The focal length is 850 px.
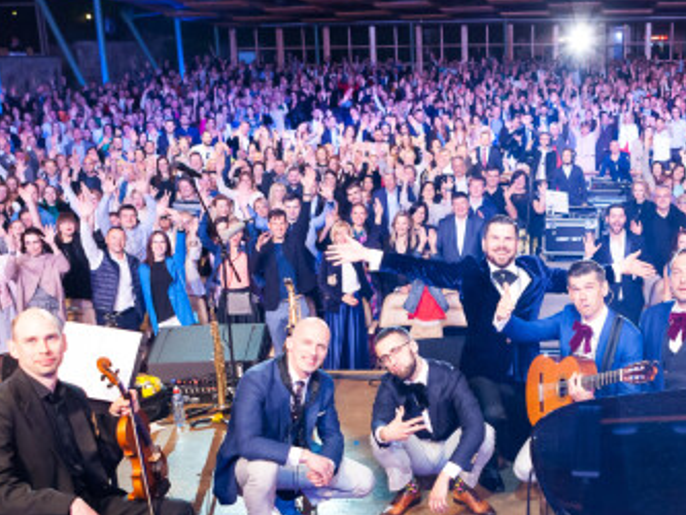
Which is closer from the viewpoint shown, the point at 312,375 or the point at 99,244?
the point at 312,375

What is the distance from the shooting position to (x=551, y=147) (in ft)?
32.5

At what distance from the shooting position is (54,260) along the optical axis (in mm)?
6372

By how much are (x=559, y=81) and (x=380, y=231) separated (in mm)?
11761

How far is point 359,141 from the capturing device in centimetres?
1095

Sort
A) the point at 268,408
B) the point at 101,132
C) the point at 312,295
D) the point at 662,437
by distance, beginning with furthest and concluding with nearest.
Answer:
the point at 101,132, the point at 312,295, the point at 268,408, the point at 662,437

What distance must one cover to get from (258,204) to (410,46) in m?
15.3

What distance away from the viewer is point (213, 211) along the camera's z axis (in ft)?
23.9

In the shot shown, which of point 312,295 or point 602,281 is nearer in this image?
point 602,281

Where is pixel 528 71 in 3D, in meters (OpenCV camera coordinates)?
(3.98, -3.98, 18.14)

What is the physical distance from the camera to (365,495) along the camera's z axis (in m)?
4.10

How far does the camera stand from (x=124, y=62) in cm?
2135

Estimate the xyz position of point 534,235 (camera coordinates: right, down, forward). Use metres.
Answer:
(1.85, -0.21, 8.06)

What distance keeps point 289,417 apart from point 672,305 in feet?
6.33

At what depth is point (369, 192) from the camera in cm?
745

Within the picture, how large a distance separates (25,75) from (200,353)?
14268 mm

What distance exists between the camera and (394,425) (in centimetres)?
394

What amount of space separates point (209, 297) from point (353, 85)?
1142 centimetres

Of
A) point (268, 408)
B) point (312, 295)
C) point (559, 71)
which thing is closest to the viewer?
point (268, 408)

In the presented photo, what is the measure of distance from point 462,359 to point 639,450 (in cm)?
190

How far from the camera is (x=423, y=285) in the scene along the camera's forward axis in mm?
6257

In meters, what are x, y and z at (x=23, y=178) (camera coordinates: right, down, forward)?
(-3.48, -0.85, 10.14)

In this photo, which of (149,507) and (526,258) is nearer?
(149,507)
